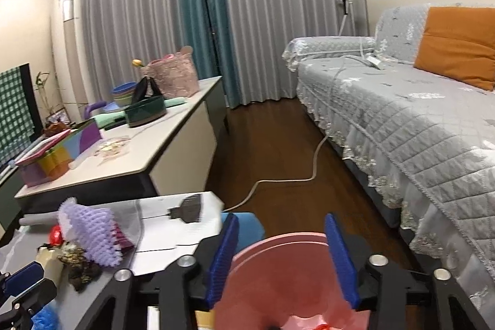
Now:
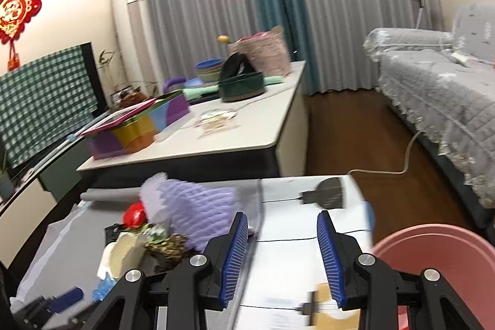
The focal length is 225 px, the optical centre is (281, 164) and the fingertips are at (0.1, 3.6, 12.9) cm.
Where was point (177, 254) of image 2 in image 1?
[78, 263]
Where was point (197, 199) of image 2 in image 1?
[85, 218]
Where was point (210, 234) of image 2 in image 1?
[96, 245]
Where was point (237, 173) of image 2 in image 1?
[124, 195]
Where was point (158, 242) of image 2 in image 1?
[68, 254]
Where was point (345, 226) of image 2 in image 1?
[197, 238]
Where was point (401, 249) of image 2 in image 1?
[269, 257]
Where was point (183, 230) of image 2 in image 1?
[83, 244]
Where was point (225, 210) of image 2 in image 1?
[102, 226]
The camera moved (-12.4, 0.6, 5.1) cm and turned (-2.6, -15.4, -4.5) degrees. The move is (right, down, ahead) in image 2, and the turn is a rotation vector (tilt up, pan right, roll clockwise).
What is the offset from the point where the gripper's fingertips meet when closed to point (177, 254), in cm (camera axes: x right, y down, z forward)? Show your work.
Same point in image 1: (78, 263)
Lens distortion: too large to triangulate
Depth by eye ≈ 23.8 cm
Right of the camera ≈ -12.7 cm
Down from the camera ≈ 11.0 cm
From the fingertips = (right, down, depth) − fingertips = (-12.7, 11.0, 23.8) − (0.1, 3.6, 12.9) = (-12.8, 7.4, 10.9) cm
Would the fingertips close on that exact spot? no
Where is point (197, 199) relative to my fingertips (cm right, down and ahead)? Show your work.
Same point in image 1: (85, 218)
Lens distortion: too large to triangulate
Depth by eye ≈ 25.1 cm
Right of the camera ≈ -9.9 cm
Down from the camera ≈ 4.2 cm
From the fingertips = (right, down, depth) − fingertips = (-9.9, 4.2, 25.1) − (0.1, 3.6, 12.9) = (-10.0, 0.6, 12.2) cm
Would the fingertips close on that exact spot? no
